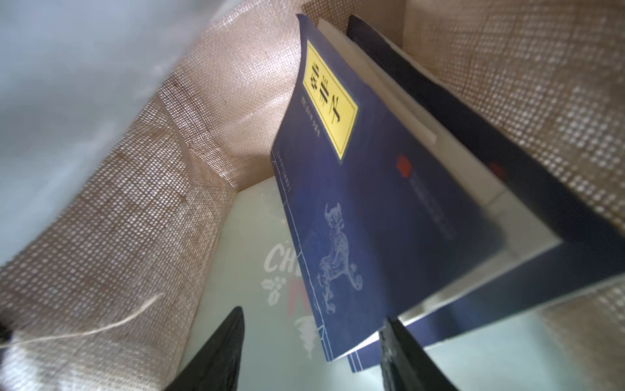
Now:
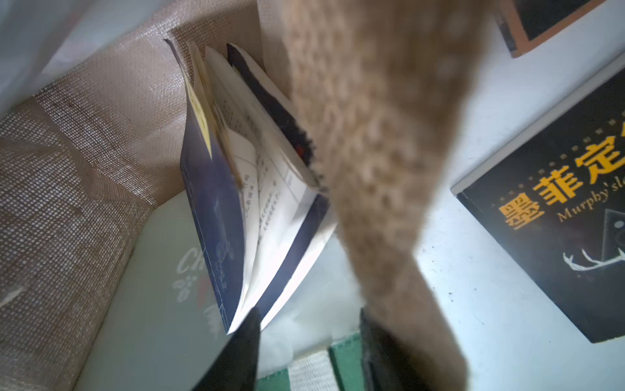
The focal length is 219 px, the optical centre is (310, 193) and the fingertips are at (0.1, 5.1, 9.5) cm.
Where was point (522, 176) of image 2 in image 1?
out of view
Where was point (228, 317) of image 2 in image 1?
[334, 346]
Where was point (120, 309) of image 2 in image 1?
[212, 299]
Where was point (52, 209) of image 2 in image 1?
[164, 197]
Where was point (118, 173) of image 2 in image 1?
[208, 154]
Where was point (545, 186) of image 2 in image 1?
out of view
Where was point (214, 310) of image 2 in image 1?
[307, 324]
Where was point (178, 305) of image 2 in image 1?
[269, 308]
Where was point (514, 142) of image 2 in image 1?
out of view
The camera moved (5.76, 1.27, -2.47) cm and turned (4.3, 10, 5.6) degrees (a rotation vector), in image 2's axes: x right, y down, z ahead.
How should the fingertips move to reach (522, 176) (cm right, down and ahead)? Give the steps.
In image 1: out of view, so can't triangulate
Depth by eye ≈ 18.6 cm
Right of the camera = (x − centre x) × depth ÷ focal length = (522 − 310) × 18.6 ÷ 219 = 18.0 cm
Down from the camera = (y − centre y) × depth ÷ focal length = (176 − 193) × 18.6 ÷ 219 = -1.4 cm
Offset = (right, down, depth) − fingertips = (18.0, -1.4, 18.6) − (0.1, 5.1, 9.5) = (17.9, -6.5, 9.1) cm
Is that point where the fingertips would close? no
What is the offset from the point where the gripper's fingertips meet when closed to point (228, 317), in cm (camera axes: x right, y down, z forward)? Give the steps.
In image 1: (334, 346)
Lens distortion: small
Without the rotation = (334, 346) rotated by (-4.3, -10, -5.6) degrees = (312, 369)
Parallax in x = 312 − 228 = 84 px
Pixels from centre = 312 − 310 = 2 px
Depth = (focal length × move right − pixels from centre × move ahead) ÷ parallax = (219 × 5.76 − 2 × (-2.47)) ÷ 84 = (1261.44 − (-4.94)) ÷ 84 = 1266.38 ÷ 84 = 15.1 cm
Right of the camera ≈ -5.6 cm
Down from the camera ≈ 8.0 cm
Offset = (right, down, depth) − fingertips = (-5.6, 8.0, 15.1) − (0.1, 5.1, 9.5) = (-5.7, 2.9, 5.6) cm
Is that point where the fingertips would close? no
